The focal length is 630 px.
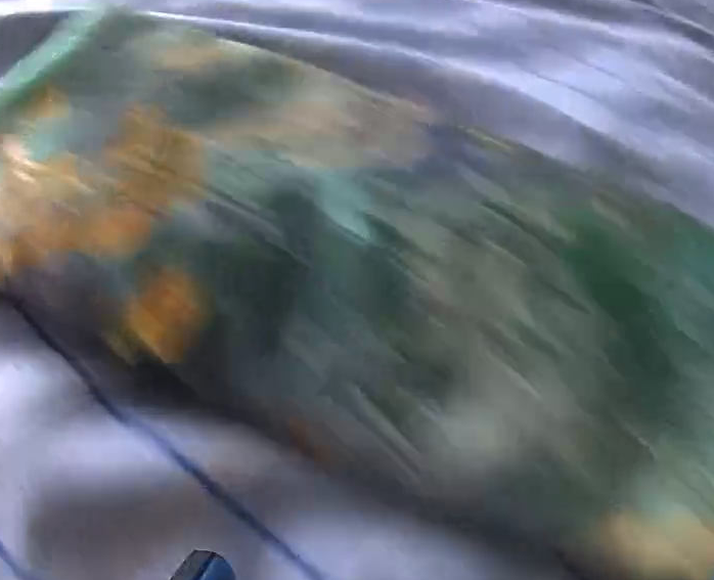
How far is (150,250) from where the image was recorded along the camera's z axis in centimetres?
18.2

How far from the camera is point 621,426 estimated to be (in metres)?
0.182

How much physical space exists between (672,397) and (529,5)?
347mm

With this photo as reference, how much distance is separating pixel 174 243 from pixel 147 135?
0.051 m

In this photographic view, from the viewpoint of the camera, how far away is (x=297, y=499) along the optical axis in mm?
173

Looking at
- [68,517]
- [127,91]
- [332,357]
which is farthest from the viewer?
[127,91]

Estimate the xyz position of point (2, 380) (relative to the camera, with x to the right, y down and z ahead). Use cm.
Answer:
(-10.7, 2.2, 16.6)

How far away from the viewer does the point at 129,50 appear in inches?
9.73

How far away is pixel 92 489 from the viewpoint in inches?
6.16

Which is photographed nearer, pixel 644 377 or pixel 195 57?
pixel 644 377

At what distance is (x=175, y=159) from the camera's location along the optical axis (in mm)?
204

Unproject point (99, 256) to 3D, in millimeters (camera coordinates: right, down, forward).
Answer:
(-77, -12, 179)

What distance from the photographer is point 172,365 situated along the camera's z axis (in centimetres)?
17.9

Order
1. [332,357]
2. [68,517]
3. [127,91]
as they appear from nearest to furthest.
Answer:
1. [68,517]
2. [332,357]
3. [127,91]

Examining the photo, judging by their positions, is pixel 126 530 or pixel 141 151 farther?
pixel 141 151

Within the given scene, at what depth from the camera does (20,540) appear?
143 millimetres

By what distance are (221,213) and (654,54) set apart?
0.422 m

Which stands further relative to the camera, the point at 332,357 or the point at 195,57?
the point at 195,57

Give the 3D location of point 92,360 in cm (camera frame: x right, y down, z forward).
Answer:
(-8.1, 1.9, 18.0)

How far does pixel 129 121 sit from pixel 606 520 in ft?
0.678

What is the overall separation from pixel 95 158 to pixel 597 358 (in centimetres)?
17.9

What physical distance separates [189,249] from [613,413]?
0.458ft

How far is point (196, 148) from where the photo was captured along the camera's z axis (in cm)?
21.0
